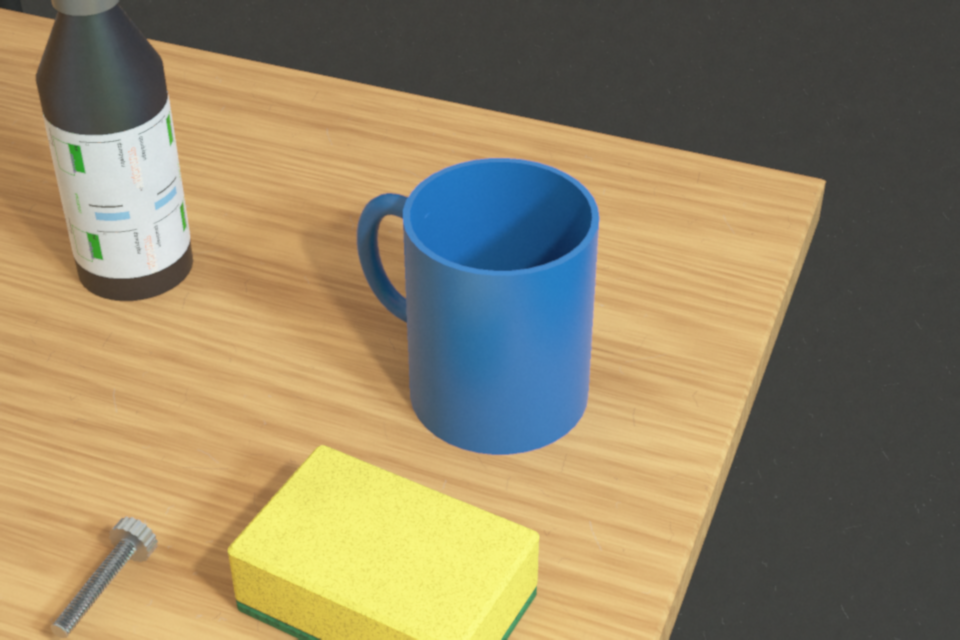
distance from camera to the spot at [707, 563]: 155.6 cm
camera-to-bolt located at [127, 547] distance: 62.9 cm
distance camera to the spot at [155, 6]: 241.4 cm
